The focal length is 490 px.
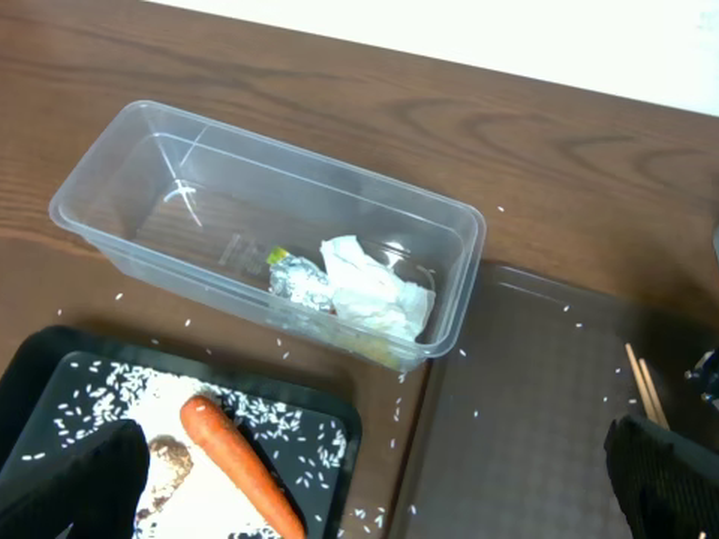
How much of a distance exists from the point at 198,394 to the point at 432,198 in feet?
0.824

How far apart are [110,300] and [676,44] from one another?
64.7 cm

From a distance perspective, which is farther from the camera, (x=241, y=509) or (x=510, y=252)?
(x=510, y=252)

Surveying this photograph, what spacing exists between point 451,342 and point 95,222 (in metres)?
0.307

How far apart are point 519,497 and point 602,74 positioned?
49.4 centimetres

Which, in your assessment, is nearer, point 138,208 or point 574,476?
point 574,476

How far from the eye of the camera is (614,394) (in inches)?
16.77

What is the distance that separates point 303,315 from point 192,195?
0.684 ft

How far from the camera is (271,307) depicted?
1.246 feet

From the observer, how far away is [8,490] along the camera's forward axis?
0.067 meters

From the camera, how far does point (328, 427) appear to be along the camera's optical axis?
402mm

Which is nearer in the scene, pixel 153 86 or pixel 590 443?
pixel 590 443

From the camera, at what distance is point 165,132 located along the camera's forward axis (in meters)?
0.441

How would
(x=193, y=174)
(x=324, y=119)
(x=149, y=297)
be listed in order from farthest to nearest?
(x=324, y=119), (x=193, y=174), (x=149, y=297)

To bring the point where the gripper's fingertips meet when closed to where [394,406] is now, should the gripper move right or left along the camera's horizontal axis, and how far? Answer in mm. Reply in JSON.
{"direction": "right", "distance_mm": 27}

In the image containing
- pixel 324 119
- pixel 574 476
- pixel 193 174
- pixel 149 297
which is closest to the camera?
pixel 574 476

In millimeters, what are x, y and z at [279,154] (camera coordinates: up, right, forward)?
(97, -68, 417)

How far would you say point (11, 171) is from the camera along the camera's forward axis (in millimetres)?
499

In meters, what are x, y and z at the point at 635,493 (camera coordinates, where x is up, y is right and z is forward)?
(-0.041, 0.050, 0.085)

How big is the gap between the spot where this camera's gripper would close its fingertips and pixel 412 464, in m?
0.326

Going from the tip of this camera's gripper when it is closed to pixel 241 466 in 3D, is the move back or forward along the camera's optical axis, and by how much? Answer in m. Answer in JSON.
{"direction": "forward", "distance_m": 0.272}

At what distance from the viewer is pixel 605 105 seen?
23.18 inches

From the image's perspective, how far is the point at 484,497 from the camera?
38.5 centimetres

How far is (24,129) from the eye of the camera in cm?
52.3

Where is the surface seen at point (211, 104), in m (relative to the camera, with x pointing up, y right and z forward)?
(0.186, -0.165, 0.553)

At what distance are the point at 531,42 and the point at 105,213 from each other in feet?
1.619

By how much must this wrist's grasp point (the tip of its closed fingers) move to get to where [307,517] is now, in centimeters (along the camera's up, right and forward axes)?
(-15.6, -4.2, 27.7)
